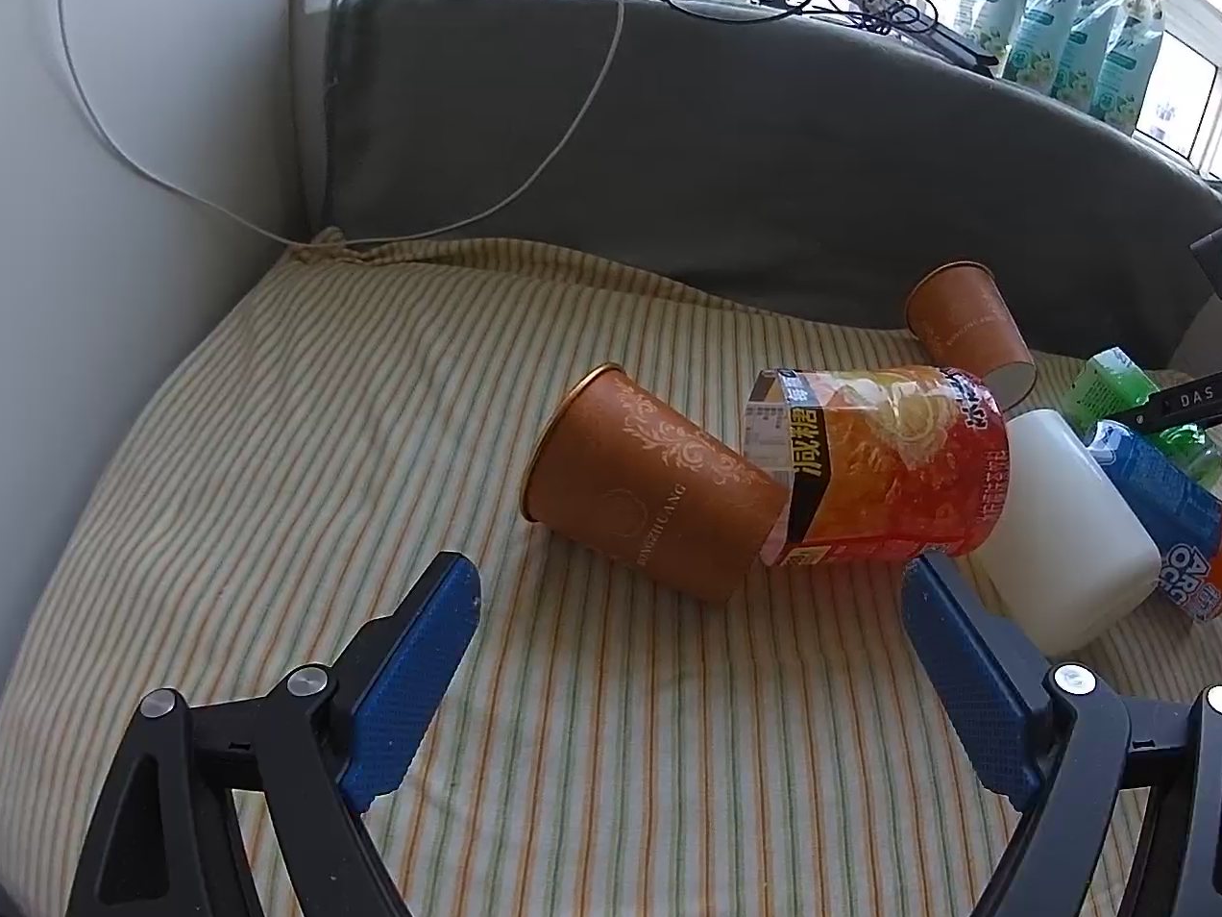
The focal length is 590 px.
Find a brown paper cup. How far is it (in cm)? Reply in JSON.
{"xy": [623, 476], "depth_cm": 19.6}
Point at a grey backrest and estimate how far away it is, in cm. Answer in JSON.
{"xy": [799, 167], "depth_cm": 38.5}
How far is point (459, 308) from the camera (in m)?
0.345
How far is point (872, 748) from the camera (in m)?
0.178
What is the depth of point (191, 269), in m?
0.288
